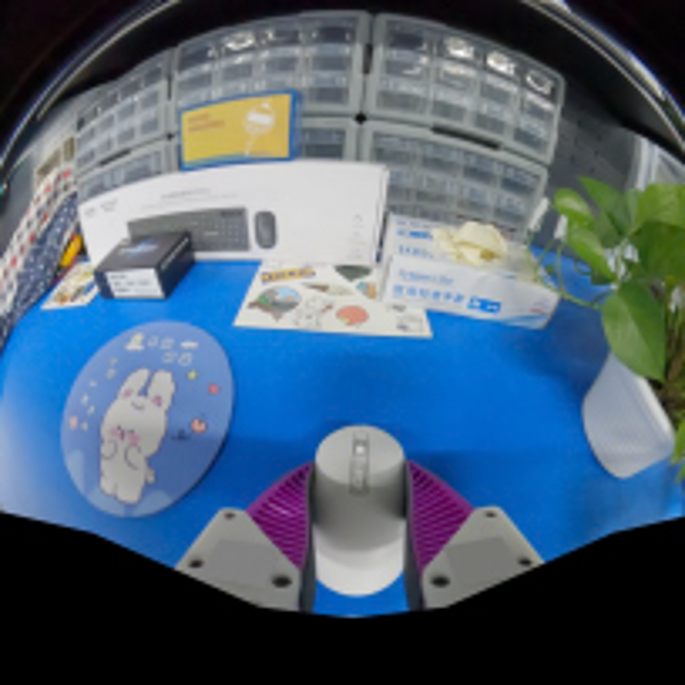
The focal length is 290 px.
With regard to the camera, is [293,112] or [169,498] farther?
[293,112]

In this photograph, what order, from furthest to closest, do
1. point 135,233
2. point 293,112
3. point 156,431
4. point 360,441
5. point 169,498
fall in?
point 135,233 → point 293,112 → point 156,431 → point 169,498 → point 360,441

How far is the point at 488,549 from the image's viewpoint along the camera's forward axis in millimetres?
67

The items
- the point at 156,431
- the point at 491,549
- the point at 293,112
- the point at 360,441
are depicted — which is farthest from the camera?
the point at 293,112

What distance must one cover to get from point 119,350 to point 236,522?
0.278 meters

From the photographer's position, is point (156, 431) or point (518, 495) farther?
point (156, 431)

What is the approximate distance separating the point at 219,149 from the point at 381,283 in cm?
26.2

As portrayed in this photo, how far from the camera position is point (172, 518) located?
15.6 centimetres

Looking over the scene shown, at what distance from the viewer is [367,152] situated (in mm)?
325

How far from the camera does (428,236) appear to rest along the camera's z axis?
1.049ft

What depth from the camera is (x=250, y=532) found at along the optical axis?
0.084 metres

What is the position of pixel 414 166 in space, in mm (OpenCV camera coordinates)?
(94, -238, 335)

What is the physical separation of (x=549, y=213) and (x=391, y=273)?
0.479 metres

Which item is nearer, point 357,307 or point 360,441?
point 360,441

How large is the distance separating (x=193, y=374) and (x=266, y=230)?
20.6 centimetres

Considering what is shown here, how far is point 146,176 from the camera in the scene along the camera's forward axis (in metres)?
0.337

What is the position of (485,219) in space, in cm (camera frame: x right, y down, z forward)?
(21.4, -18.8, 38.0)

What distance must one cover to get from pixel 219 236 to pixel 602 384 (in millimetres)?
491

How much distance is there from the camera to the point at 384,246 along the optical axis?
1.113 ft

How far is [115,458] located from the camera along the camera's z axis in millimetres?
176

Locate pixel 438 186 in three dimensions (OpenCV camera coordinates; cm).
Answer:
(13.1, -21.9, 35.3)

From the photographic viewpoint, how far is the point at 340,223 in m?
0.340
